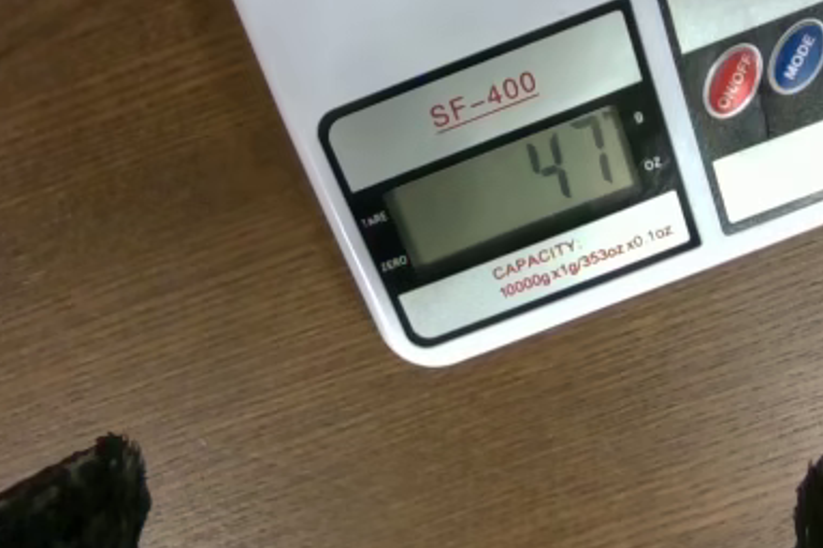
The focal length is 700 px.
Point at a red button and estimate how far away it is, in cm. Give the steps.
Position in the image: (733, 76)
Edge pixels: (718, 116), (747, 44)
Apparent span = sqrt((747 - 718)**2 + (116 - 44)**2) = 78 px
Actual span ~ 1.6 cm
Distance = focal length * actual span / apparent span = 700 * 1.6 / 78 = 14.4 cm
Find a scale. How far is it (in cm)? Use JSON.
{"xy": [624, 59], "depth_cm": 14.5}
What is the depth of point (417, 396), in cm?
17.7
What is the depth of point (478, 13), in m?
0.14
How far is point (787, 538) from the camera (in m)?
0.18
